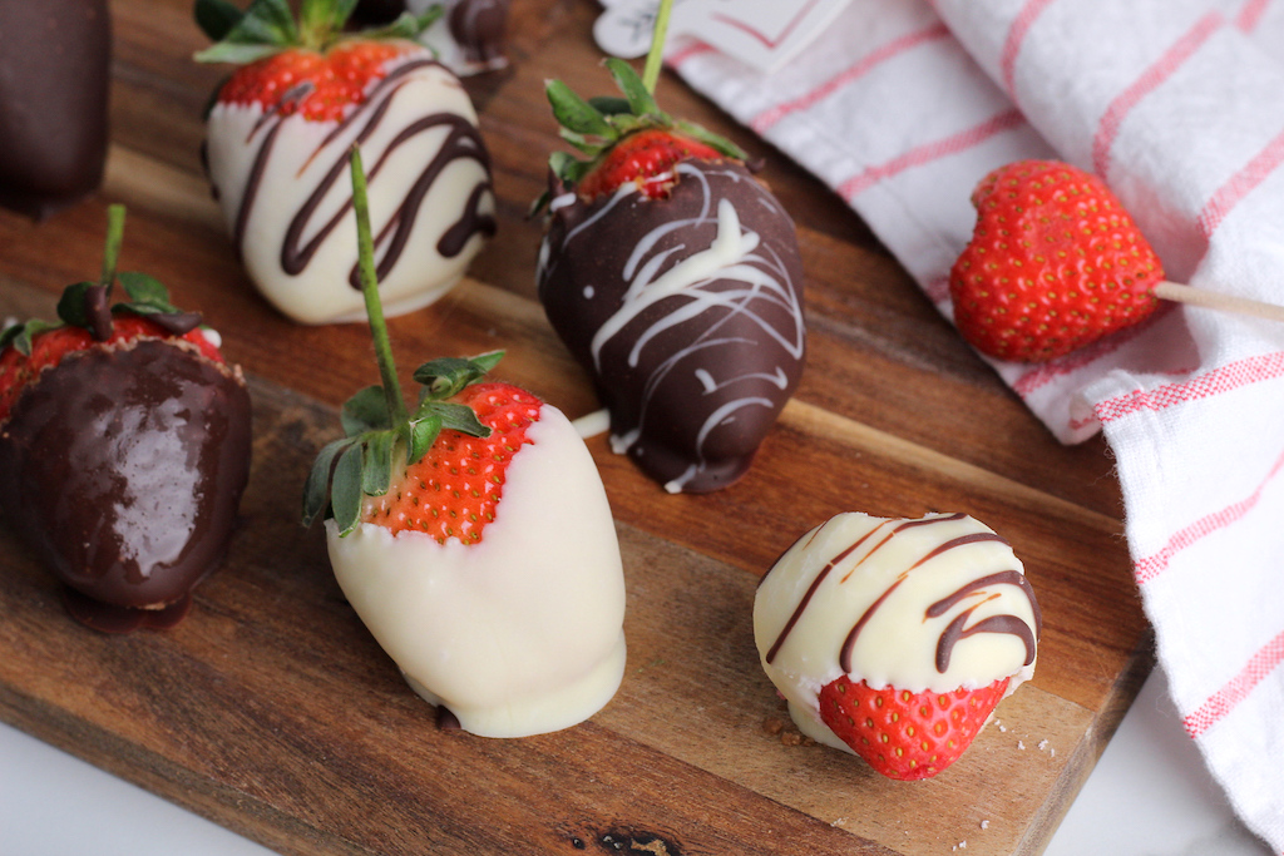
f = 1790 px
The camera depth at the uncoated strawberry half is 27.7 cm.
In camera coordinates, the chocolate covered strawberry at (474, 543) has a depth of 24.2 cm.
The nearer to the camera, of the strawberry stem at (373, 295) and the surface at (504, 67), is the strawberry stem at (373, 295).
Seen from the camera, the surface at (320, 85) lies at a depth of 28.9 cm.
Seen from the camera, the surface at (848, 415) lies at a depth of 29.1 cm.
